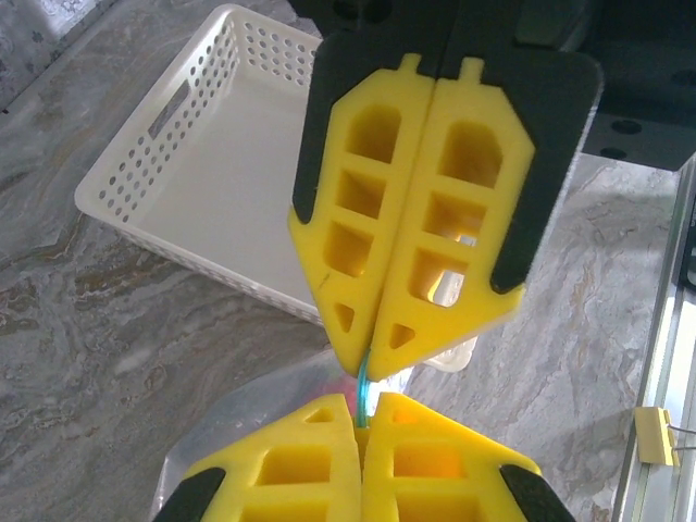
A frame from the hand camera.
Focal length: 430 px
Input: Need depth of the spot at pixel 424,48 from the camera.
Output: 7.6 cm
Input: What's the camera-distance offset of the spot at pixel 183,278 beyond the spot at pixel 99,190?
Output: 5.8 cm
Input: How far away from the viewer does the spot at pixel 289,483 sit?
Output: 7.1 cm
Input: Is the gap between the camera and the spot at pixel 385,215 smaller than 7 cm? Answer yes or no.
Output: no
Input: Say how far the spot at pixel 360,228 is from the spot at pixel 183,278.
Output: 36.1 cm
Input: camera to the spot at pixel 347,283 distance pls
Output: 8.9 cm
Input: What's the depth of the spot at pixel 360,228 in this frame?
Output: 8.6 cm
